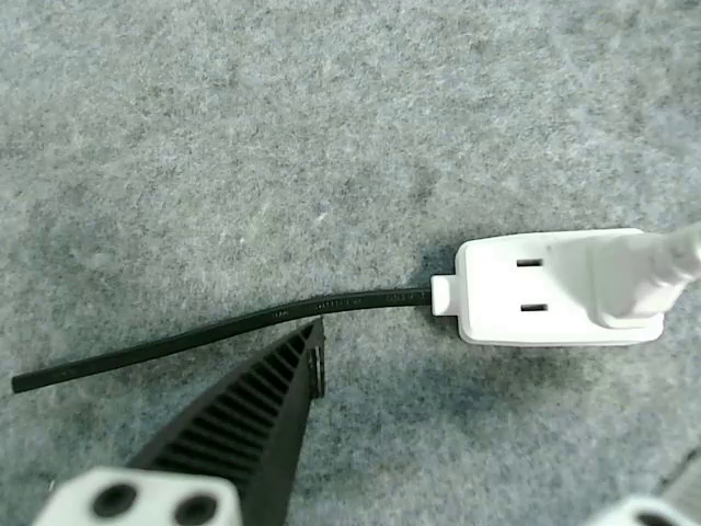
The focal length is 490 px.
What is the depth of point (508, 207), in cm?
15.1
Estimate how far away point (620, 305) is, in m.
0.120
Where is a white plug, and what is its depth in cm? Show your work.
Pixel: (587, 287)
Edge pixels: (564, 232), (571, 344)
Span in the image = sqrt((571 - 564)^2 + (344 - 232)^2) = 112 px
Actual span: about 2.9 cm
Distance = focal length * actual span / span in the image = 490 * 2.9 / 112 = 12.7 cm
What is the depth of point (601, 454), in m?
0.132
